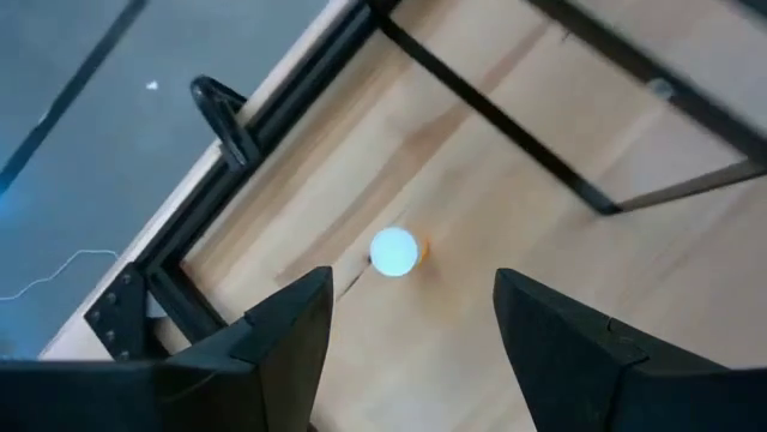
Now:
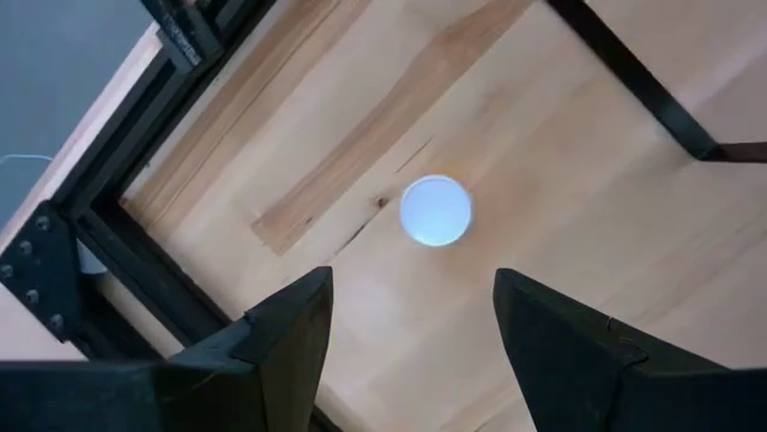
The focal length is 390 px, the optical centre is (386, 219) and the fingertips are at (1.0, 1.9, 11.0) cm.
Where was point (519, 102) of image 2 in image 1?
[467, 181]
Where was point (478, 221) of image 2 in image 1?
[445, 269]
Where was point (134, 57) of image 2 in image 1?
[203, 161]
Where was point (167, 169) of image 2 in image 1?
[216, 239]
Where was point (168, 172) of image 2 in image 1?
[217, 240]
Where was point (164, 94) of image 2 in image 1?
[219, 185]
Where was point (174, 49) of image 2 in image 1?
[229, 155]
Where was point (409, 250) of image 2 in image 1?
[394, 293]
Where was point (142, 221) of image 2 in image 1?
[194, 278]
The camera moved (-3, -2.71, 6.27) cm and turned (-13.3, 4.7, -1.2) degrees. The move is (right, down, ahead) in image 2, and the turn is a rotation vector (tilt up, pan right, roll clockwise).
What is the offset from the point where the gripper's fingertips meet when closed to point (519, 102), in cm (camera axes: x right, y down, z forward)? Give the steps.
Match in image 1: (467, 181)
Lens distortion: small
Without the rotation = (467, 181) rotated by (13.3, -4.7, 1.2) degrees = (439, 88)
Shift in x = 439 - 519 = -80 px
Pixels from centre = 439 - 386 = 53 px
Depth = (focal length × move right - pixels from centre × move ahead) / shift = (390 × (-3) - 53 × 6.27) / (-80) = (-1170 - 332.31) / (-80) = -1502.31 / (-80) = 18.8 cm
Right of the camera = (x - centre x) × depth / focal length = (519 - 386) × 18.8 / 390 = 6.4 cm
Down from the camera = (y - centre y) × depth / focal length = (102 - 219) × 18.8 / 390 = -5.6 cm
Offset = (right, down, depth) - fingertips = (6.4, -5.6, 18.8) - (1.0, 1.9, 11.0) = (5.4, -7.5, 7.8) cm
Between the fingers? no
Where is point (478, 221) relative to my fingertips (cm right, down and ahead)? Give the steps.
Match in image 1: (445, 269)
Lens distortion: small
Without the rotation = (445, 269) rotated by (13.3, -4.7, 1.2) degrees = (412, 179)
Shift in x = 412 - 478 = -66 px
Pixels from centre = 412 - 386 = 26 px
Depth = (focal length × move right - pixels from centre × move ahead) / shift = (390 × (-3) - 26 × 6.27) / (-66) = (-1170 - 163.02) / (-66) = -1333.02 / (-66) = 20.2 cm
Right of the camera = (x - centre x) × depth / focal length = (478 - 386) × 20.2 / 390 = 4.8 cm
Down from the camera = (y - centre y) × depth / focal length = (221 - 219) × 20.2 / 390 = 0.1 cm
Offset = (right, down, depth) - fingertips = (4.8, 0.1, 20.2) - (1.0, 1.9, 11.0) = (3.8, -1.8, 9.2) cm
Between the fingers? no
